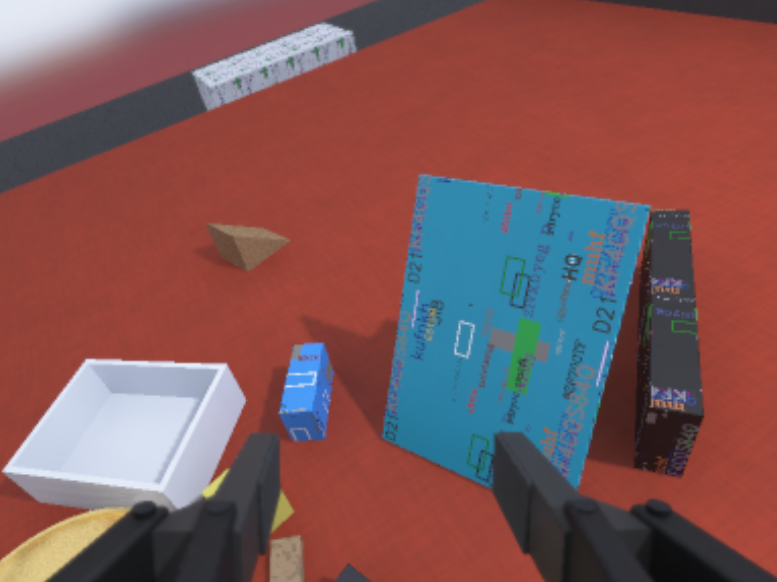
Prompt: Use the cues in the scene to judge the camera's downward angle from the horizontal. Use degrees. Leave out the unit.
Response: 40

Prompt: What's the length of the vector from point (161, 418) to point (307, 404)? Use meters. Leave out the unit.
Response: 0.15

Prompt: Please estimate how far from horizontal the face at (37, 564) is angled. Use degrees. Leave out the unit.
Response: 46

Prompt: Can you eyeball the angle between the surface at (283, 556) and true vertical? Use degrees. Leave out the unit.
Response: 90

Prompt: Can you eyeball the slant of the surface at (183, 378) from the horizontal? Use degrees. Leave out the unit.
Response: 89

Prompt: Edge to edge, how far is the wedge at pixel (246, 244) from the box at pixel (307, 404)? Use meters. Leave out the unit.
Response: 0.18

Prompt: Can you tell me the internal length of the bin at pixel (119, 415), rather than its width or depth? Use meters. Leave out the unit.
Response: 0.13

